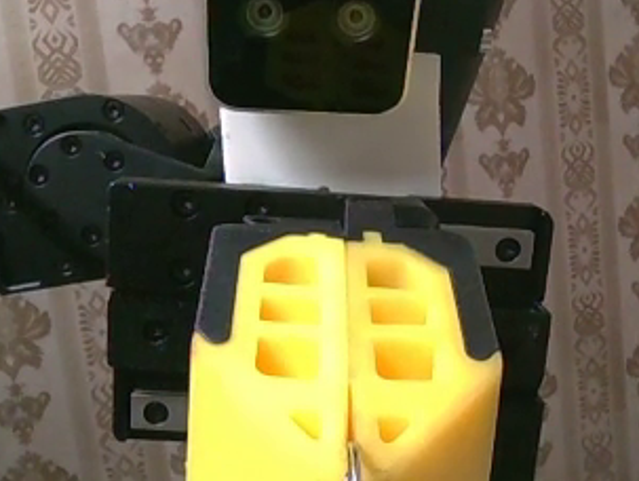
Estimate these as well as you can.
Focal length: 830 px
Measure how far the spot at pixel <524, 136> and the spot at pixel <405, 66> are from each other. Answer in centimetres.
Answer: My estimate is 56 centimetres.
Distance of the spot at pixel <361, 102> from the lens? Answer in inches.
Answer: 7 inches or so.
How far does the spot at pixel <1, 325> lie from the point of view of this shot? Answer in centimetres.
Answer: Estimated at 62 centimetres.
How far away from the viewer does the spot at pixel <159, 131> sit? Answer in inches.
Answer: 10 inches.
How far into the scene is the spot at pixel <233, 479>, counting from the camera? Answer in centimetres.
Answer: Around 12 centimetres.
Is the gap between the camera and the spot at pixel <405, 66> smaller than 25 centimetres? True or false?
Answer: true
